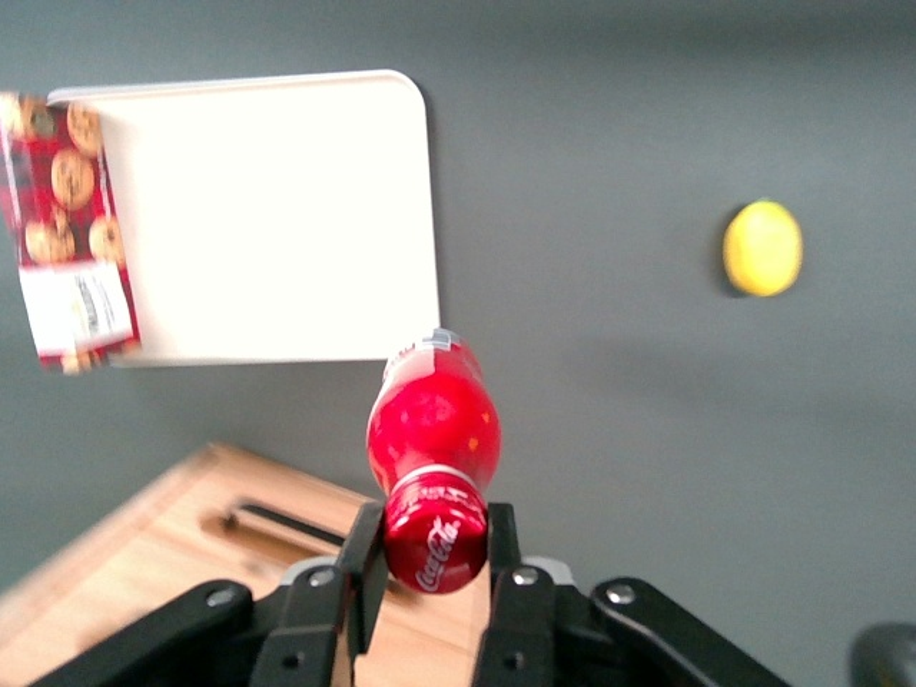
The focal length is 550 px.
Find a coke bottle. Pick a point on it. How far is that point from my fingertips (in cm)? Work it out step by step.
Where the fingertips would meet: pixel (429, 533), depth ≈ 15.5 cm
Coke bottle: pixel (434, 430), depth ≈ 17.3 cm
Forward = object depth - fingertip depth = 17.3 - 15.5 = 1.8 cm
Right of the fingertips ≈ 0.0 cm
Down from the fingertips ≈ -2.7 cm
Straight-line distance = sqrt(forward^2 + right^2 + down^2) = sqrt(1.8^2 + 0.0^2 + (-2.7)^2) = 3.2 cm
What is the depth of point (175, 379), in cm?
58.8
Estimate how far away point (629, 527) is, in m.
0.592
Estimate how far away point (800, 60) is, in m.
0.470
